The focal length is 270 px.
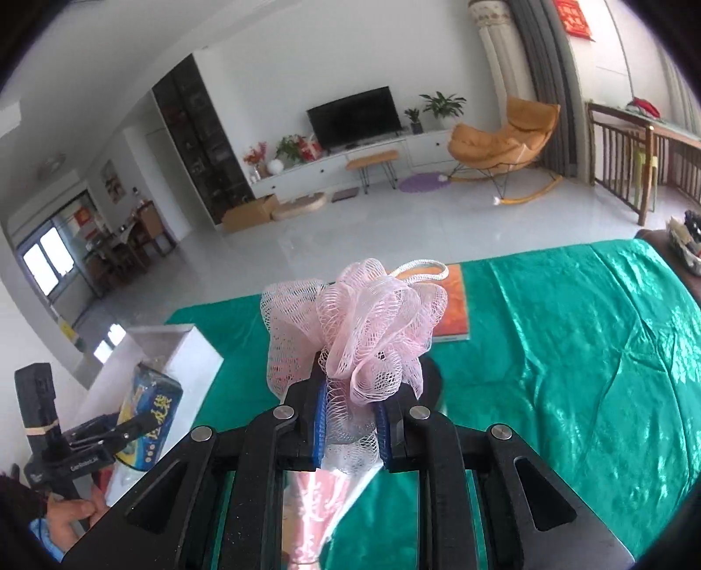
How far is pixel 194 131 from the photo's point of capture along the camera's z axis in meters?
2.440

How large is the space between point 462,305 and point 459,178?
192.5 cm

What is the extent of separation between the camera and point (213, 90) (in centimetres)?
207.4

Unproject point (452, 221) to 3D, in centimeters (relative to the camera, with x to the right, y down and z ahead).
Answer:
(67.5, -44.0, 159.9)

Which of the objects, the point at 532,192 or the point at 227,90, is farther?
the point at 227,90

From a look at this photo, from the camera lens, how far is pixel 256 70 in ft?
6.591

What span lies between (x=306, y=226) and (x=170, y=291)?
1.545 m

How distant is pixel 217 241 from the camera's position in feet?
9.591

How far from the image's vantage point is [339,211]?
2.282 m

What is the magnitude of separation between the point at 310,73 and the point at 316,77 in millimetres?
76

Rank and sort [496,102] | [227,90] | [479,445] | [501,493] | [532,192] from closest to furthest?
[501,493]
[479,445]
[532,192]
[496,102]
[227,90]

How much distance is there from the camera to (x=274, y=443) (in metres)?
0.064

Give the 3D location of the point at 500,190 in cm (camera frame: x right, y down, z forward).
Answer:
(114.3, -74.9, 168.4)

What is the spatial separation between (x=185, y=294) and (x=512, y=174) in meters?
3.048

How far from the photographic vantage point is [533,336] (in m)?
0.306

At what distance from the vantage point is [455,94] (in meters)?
1.903

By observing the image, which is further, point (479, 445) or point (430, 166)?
point (430, 166)
